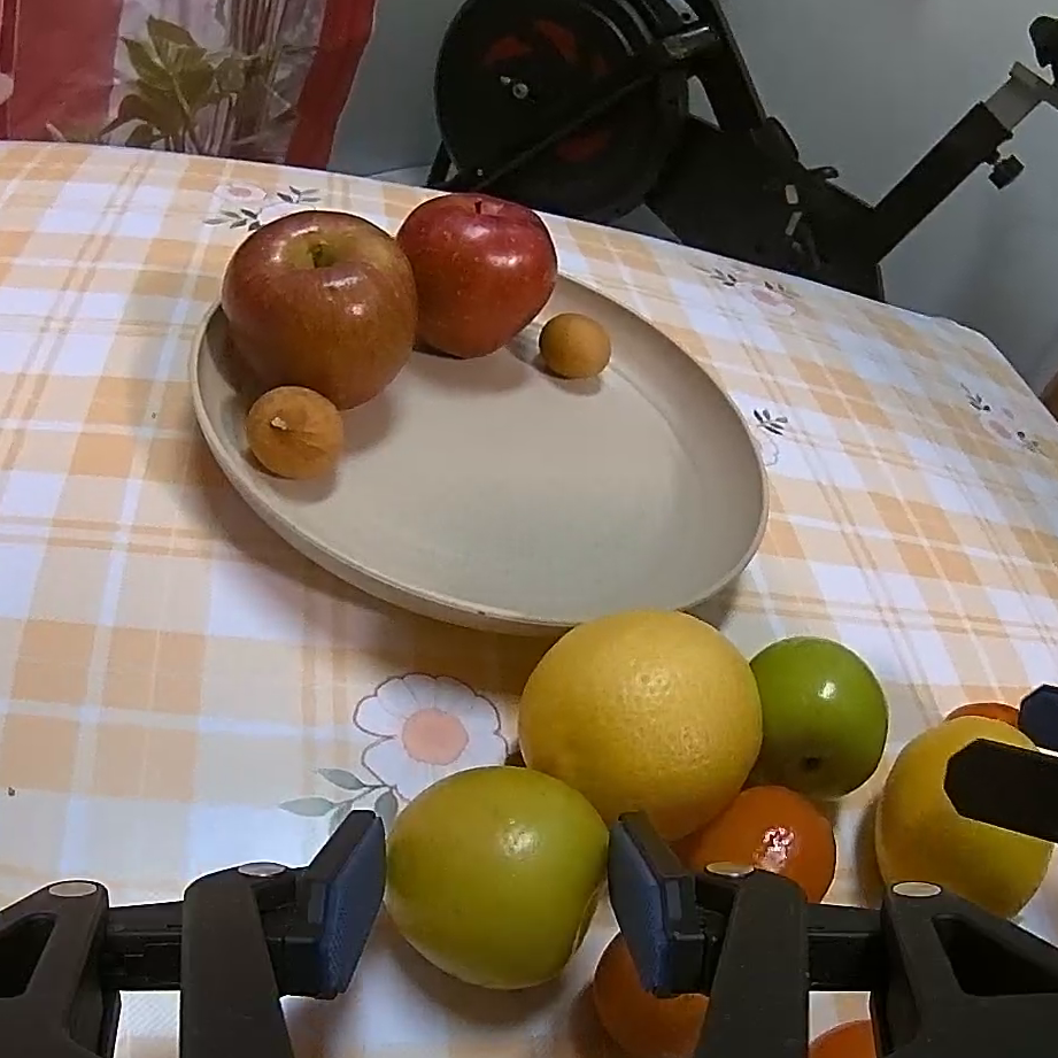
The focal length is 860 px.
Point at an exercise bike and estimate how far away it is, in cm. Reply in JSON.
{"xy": [564, 67], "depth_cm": 114.3}
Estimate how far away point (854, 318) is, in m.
0.492
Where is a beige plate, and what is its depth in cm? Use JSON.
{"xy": [494, 492], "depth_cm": 27.7}
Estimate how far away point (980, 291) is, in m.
1.194
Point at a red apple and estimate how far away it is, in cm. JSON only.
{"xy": [481, 253], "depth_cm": 27.6}
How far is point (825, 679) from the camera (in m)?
0.215
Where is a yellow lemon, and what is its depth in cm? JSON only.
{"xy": [640, 710], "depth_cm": 18.4}
